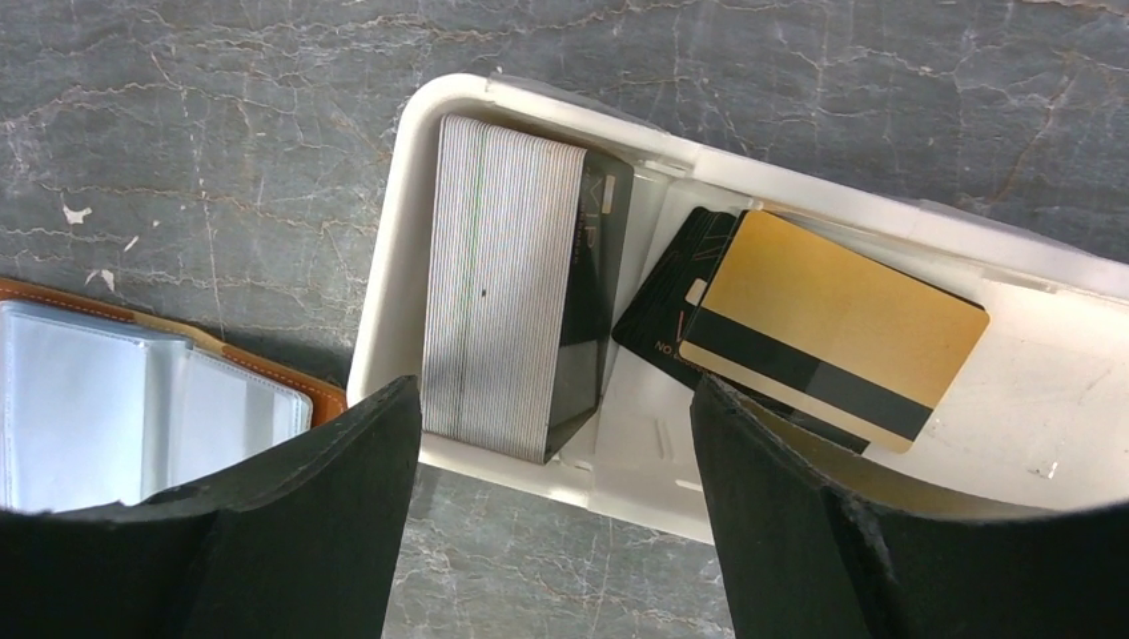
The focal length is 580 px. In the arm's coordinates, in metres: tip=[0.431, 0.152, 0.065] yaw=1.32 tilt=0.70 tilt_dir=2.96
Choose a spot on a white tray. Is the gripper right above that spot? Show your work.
White tray: pixel (1024, 435)
Where the gripper would land: (556, 382)
Offset right in the picture: about 0.160 m
Offset up in the picture: about -0.031 m
Picture right, in the arm's axes = (cos(yaw), sin(yaw)) = (cos(1.32), sin(1.32)) = (0.248, 0.969)
Picture up, in the arm's axes = (-sin(yaw), cos(yaw)) = (-0.969, 0.248)
Move = offset right * picture right + offset up * picture up = 0.160 * (0.248, 0.969) + (-0.031) * (-0.969, 0.248) = (0.070, 0.147) m
Goal = tip + move = (0.431, 0.152) + (0.070, 0.147) = (0.501, 0.299) m
Length of the move = sqrt(0.070^2 + 0.147^2) = 0.163 m
Lined up (within 0.02 m)? 0.163 >= 0.02, so no
